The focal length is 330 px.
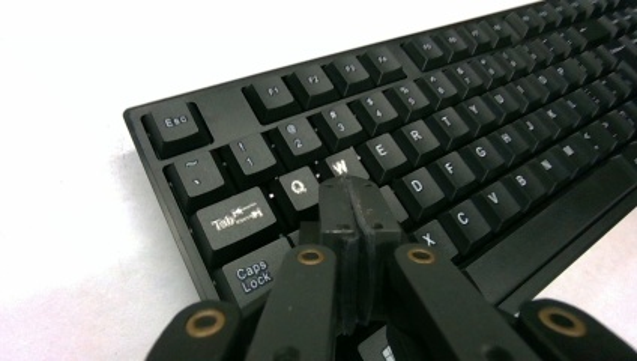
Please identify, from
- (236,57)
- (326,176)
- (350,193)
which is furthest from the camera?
(236,57)

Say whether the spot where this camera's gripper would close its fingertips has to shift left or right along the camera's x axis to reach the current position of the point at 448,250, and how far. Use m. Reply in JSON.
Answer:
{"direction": "right", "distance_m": 0.035}

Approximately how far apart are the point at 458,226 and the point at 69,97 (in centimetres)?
15.8

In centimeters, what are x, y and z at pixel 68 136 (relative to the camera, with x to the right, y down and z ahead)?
(-9.4, -1.7, 12.1)

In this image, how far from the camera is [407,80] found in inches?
5.87

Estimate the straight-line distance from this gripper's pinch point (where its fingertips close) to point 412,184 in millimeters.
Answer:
26

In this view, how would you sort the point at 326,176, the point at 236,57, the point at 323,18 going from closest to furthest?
1. the point at 326,176
2. the point at 236,57
3. the point at 323,18

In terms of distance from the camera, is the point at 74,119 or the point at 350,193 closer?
the point at 350,193

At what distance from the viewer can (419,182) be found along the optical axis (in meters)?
0.121

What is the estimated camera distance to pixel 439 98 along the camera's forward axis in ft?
0.469

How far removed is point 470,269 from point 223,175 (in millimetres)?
90

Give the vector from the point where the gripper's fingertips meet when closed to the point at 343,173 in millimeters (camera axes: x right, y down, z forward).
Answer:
(-1, -10, 1)

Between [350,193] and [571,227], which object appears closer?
[350,193]

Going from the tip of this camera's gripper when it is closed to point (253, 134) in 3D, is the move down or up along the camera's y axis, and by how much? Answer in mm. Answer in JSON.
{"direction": "up", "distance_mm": 24}

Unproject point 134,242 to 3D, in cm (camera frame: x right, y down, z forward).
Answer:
(-6.2, 2.1, 10.9)

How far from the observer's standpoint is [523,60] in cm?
17.3

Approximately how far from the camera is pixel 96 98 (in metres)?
0.131

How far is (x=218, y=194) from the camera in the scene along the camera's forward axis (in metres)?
0.105

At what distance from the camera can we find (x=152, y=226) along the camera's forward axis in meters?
0.113

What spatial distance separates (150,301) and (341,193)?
70mm

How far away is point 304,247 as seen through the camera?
0.231ft

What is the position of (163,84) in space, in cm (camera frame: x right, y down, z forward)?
(-6.8, -4.1, 14.1)

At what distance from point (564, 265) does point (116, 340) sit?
16.0 cm

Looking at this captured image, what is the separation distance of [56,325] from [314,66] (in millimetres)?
123

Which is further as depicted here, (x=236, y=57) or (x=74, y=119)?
(x=236, y=57)

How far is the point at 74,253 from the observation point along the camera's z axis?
10.3 centimetres

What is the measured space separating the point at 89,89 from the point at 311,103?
91mm
